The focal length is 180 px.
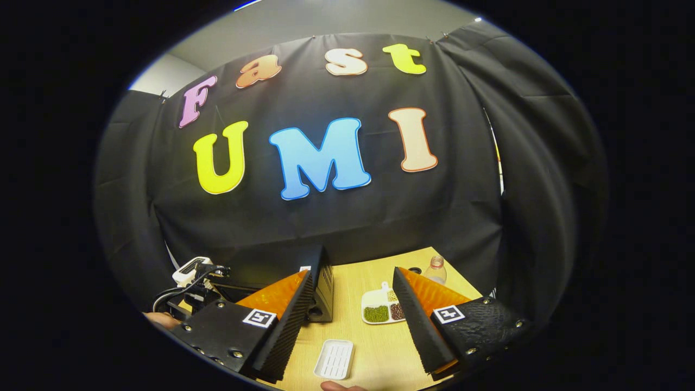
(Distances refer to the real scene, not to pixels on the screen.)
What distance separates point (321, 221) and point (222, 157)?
0.515m

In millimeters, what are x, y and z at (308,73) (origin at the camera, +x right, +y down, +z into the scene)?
(-169, -598, 533)

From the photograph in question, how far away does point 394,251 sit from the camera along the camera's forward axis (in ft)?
2.268

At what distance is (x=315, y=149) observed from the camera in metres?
0.597

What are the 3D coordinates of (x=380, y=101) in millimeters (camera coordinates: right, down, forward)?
(128, -443, 585)

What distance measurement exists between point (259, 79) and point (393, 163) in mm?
717

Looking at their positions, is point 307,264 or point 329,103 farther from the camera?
point 329,103

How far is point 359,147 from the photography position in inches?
24.03

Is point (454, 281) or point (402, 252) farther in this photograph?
point (402, 252)

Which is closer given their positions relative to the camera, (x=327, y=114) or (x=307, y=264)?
(x=307, y=264)

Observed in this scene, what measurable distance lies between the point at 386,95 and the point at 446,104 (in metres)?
0.292

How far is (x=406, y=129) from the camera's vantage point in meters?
0.610

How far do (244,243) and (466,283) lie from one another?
2.849 ft

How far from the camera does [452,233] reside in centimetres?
67.0

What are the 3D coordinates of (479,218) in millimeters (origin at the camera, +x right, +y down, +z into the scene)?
(615, 103, 641)

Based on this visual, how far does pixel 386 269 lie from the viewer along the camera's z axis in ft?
1.955

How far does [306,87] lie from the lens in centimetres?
54.7

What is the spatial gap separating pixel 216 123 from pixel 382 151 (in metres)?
0.723

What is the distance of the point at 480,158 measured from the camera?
0.612m

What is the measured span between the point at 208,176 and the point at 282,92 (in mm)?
501

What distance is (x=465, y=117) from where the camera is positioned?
1.915ft
